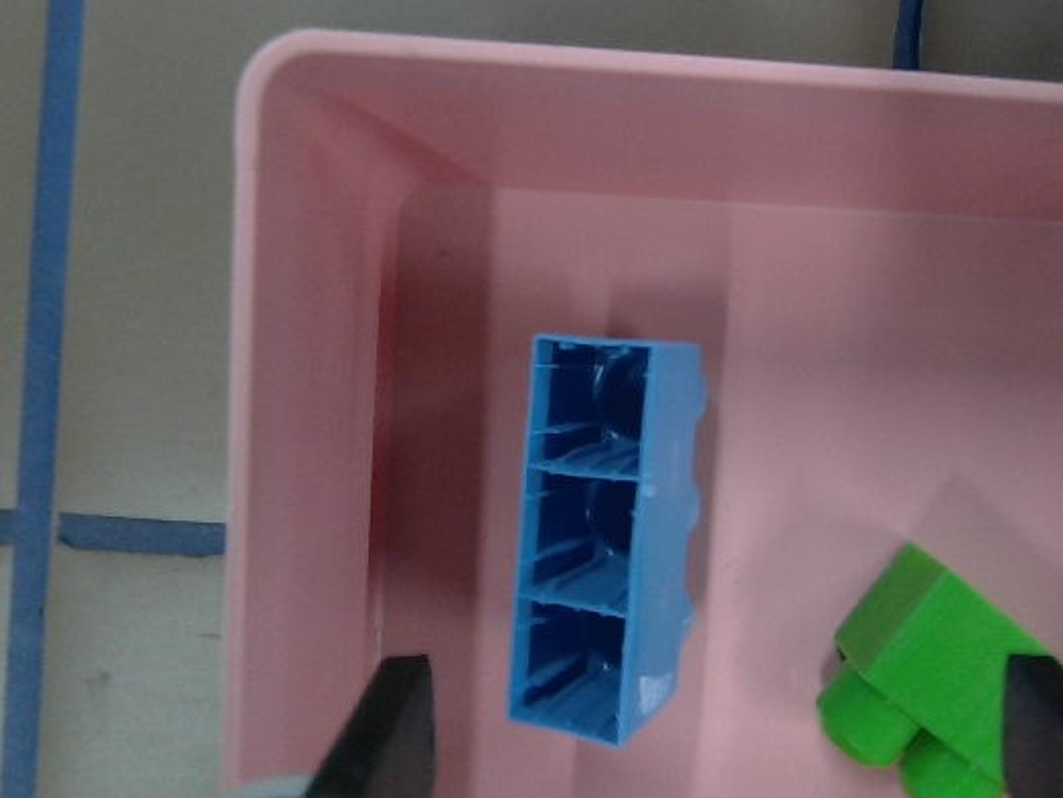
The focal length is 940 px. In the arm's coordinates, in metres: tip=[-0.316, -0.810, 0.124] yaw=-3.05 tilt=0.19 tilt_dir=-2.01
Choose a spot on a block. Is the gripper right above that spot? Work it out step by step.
Block: pixel (604, 420)
Spot straight below the gripper: (670, 564)
Error right in the picture ≈ -0.017 m
Error up in the picture ≈ 0.039 m
Picture right, in the arm's axes = (cos(yaw), sin(yaw)) = (cos(-3.05), sin(-3.05)) = (-0.996, -0.091)
Picture up, in the arm's axes = (-sin(yaw), cos(yaw)) = (0.091, -0.996)
Move = error right · picture right + error up · picture up = -0.017 · (-0.996, -0.091) + 0.039 · (0.091, -0.996) = (0.020, -0.037) m
New position = tip + move = (-0.316, -0.810) + (0.020, -0.037) = (-0.296, -0.847) m
Distance to move = √(0.020² + (-0.037)²) = 0.042 m
Lined up (within 0.02 m)? 0.042 ≥ 0.02, so no
